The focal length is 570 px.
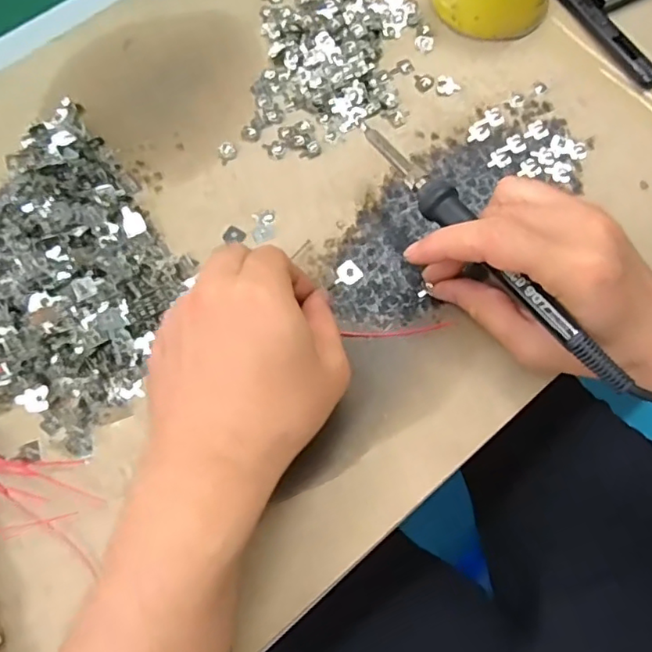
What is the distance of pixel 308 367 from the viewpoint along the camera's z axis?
0.867 ft

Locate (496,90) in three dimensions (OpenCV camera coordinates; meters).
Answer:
(0.120, -0.165, 0.382)

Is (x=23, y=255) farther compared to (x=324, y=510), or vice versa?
(x=23, y=255)

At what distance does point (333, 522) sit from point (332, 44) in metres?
0.314

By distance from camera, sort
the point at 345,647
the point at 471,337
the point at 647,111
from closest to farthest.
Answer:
the point at 471,337 < the point at 647,111 < the point at 345,647

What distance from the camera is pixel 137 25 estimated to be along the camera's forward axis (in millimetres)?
430

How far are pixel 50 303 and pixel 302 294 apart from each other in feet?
0.461

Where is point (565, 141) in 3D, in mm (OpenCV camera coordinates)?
(162, -124, 365)

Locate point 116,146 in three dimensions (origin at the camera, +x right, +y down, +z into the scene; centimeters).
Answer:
(-13.9, -12.1, 39.2)

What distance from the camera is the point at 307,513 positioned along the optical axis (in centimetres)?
31.2

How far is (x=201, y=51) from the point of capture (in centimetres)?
41.4

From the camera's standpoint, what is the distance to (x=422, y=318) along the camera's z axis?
0.339 m

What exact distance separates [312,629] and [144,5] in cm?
52.9

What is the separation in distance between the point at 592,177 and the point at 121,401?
323 mm

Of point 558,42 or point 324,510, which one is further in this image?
point 558,42

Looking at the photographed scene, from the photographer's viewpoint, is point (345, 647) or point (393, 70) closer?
point (393, 70)

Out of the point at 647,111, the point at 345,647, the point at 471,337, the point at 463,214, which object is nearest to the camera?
the point at 463,214

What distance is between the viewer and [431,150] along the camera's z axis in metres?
0.375

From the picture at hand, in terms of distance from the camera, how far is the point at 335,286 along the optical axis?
0.351 metres

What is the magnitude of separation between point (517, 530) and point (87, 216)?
17.70 inches

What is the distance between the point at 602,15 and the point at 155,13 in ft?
1.080

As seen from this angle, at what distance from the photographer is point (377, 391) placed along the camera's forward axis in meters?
0.329

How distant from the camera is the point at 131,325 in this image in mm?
347
